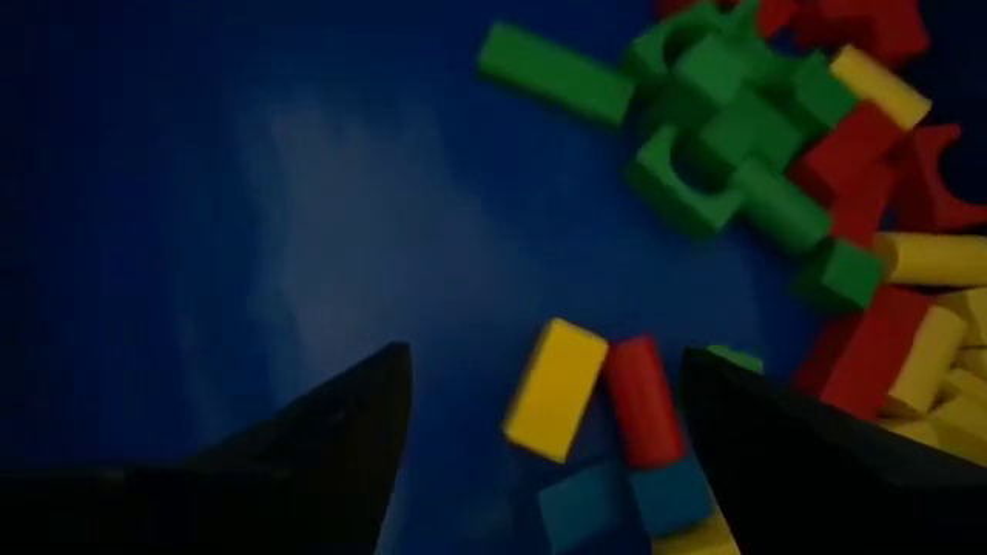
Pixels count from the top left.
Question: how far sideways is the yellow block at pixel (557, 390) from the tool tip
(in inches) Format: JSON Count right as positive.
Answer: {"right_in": 0.6}

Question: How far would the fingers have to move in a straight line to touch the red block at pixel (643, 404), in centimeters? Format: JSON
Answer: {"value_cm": 14.3}

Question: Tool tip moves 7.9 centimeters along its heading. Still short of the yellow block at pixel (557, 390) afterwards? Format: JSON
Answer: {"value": true}

